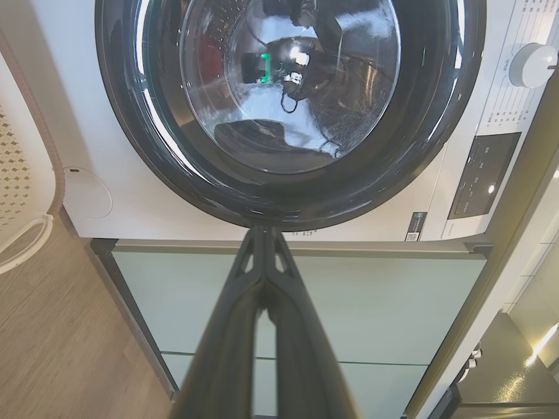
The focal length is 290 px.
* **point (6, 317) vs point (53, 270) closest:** Point (6, 317).
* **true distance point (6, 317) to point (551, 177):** 91.7 cm.
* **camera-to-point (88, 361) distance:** 67.5 cm.
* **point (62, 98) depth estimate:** 42.9 cm.
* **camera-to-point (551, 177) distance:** 43.7 cm.
